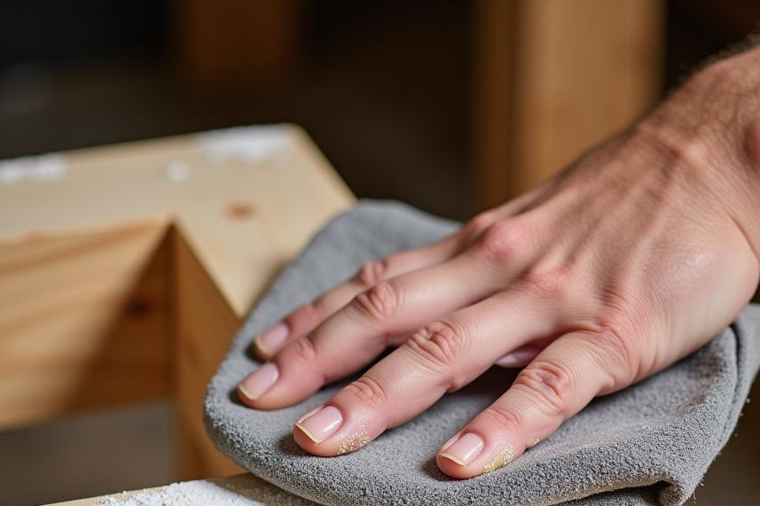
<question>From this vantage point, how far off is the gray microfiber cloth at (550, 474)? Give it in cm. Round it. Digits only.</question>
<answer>58</answer>
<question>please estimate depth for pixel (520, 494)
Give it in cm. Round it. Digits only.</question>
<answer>58</answer>
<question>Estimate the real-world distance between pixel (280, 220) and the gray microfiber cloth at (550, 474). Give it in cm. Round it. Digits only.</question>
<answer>26</answer>
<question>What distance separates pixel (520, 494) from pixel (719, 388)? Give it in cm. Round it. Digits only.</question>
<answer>10</answer>
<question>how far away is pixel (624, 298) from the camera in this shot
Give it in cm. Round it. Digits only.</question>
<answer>66</answer>
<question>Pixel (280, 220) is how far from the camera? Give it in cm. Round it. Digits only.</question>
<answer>80</answer>
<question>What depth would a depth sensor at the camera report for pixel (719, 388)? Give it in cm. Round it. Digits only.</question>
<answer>64</answer>
